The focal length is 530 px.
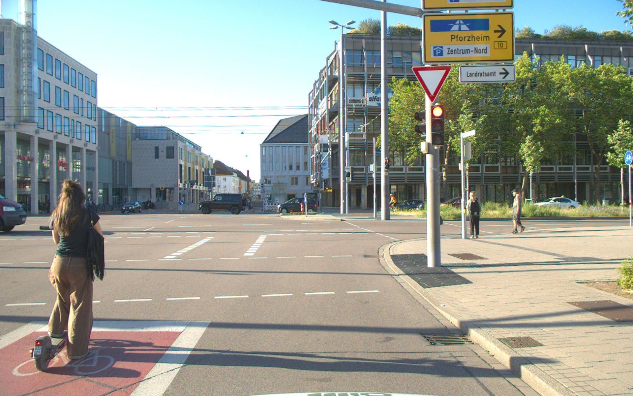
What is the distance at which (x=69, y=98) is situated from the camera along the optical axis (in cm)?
7549

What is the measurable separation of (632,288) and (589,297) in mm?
1054

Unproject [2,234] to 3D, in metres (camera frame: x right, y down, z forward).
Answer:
(-12.39, 1.48, 20.66)

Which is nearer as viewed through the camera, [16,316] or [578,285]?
[16,316]

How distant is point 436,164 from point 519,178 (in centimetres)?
1126

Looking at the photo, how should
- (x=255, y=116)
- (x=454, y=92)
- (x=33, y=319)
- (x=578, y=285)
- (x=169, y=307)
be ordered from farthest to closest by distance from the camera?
(x=454, y=92) → (x=255, y=116) → (x=578, y=285) → (x=169, y=307) → (x=33, y=319)

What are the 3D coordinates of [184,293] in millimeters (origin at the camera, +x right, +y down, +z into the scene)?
(-2146, 1471, 8349)

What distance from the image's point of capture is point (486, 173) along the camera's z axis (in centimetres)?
6861

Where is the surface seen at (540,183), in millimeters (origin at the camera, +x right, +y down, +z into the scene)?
(30733, -1465, 74800)

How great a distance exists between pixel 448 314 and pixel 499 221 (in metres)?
22.3

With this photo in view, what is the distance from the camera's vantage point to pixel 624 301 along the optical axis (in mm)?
7092

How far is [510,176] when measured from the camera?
224 feet

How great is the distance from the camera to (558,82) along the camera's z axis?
56655 mm

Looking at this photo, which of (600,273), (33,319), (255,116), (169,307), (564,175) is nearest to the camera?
(33,319)

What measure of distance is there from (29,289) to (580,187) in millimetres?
74280

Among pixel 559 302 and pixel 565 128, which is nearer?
pixel 559 302

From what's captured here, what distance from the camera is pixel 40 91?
66.9 meters

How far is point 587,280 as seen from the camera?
886 centimetres

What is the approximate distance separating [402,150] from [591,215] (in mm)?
38258

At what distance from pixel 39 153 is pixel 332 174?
37.1 m

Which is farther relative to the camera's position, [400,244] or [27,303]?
[400,244]

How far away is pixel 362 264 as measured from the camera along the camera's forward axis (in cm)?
1181

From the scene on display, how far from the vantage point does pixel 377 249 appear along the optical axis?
1490 centimetres
